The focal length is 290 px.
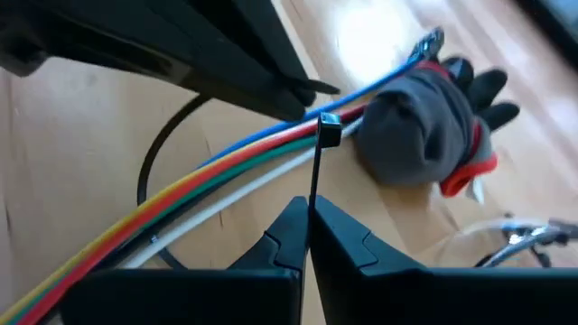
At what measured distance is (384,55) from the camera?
0.787 ft

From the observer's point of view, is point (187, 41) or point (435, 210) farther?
point (435, 210)

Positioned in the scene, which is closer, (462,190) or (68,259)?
(68,259)

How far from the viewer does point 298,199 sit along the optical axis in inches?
3.95

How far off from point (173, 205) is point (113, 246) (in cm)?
2.9

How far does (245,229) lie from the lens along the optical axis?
0.152 m

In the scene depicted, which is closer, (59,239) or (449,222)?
(59,239)

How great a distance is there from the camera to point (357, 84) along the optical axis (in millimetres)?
218

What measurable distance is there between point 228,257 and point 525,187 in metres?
0.222

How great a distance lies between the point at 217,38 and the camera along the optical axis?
68 mm

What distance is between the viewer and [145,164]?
0.496 feet

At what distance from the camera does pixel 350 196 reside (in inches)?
6.98

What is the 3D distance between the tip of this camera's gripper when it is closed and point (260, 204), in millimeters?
57

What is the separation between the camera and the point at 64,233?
5.06 inches

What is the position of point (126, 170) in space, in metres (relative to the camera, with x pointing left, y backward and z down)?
(0.082, -0.148, 0.004)

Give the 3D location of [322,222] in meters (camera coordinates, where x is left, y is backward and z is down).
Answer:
(-0.010, -0.081, 0.017)

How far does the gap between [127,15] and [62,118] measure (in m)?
0.125

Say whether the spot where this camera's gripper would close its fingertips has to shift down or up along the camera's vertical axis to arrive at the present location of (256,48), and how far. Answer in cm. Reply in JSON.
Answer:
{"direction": "up", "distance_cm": 4.7}

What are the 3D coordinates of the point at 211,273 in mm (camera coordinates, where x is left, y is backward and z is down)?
(9, -35, 14)

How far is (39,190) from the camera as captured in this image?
0.435 feet

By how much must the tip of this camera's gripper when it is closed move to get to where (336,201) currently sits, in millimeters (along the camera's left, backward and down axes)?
(-18, -64, 5)

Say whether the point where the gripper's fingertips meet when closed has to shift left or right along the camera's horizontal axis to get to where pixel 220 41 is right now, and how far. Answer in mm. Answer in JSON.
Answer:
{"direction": "left", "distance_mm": 26}

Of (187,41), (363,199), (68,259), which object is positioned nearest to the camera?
(187,41)

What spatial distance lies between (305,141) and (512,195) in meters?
0.159

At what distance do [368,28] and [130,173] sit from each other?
0.715ft

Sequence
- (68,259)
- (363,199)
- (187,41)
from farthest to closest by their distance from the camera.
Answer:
(363,199), (68,259), (187,41)

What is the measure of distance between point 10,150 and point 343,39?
0.728 ft
